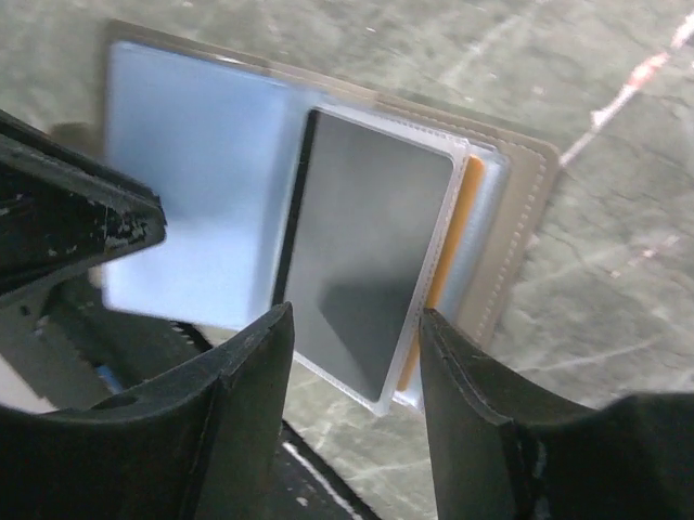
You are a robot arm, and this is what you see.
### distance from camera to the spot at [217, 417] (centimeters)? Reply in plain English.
In camera coordinates, the spot at [217, 417] has a depth of 7.8 cm.

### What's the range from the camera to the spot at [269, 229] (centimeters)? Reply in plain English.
Measured from the camera, the spot at [269, 229] is 16.9 cm away.

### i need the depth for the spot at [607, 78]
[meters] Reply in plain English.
The spot at [607, 78] has a depth from the camera of 0.123 m.

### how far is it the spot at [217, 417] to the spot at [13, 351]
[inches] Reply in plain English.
The straight-line distance between the spot at [217, 417] and the spot at [13, 351] is 10.9 in.

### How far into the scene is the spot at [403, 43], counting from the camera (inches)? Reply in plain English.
The estimated depth of the spot at [403, 43] from the camera is 5.7 in.

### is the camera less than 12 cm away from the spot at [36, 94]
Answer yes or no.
no

